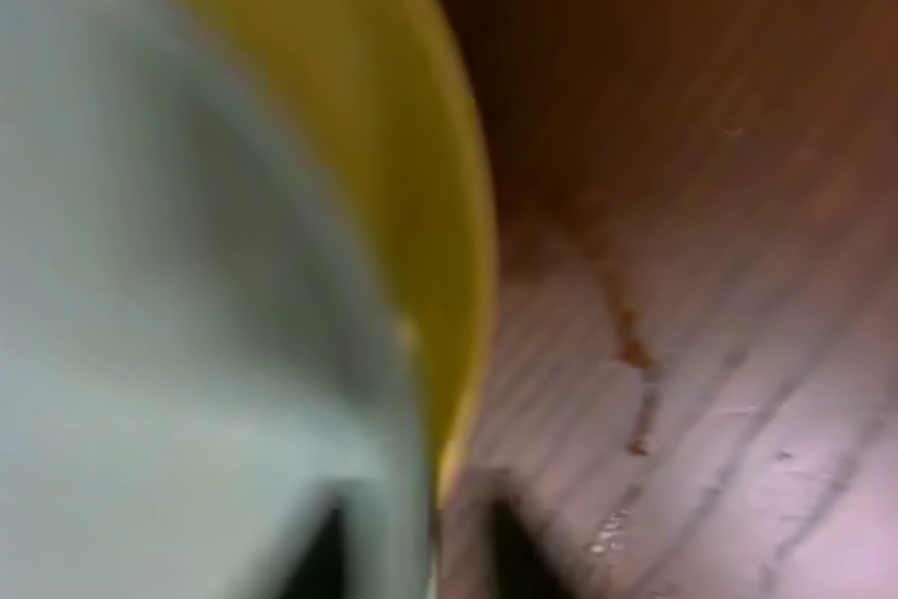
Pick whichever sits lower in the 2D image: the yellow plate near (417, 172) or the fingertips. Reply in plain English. The fingertips are lower in the 2D image.
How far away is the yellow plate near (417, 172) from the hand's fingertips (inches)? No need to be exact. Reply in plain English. 2 inches away.
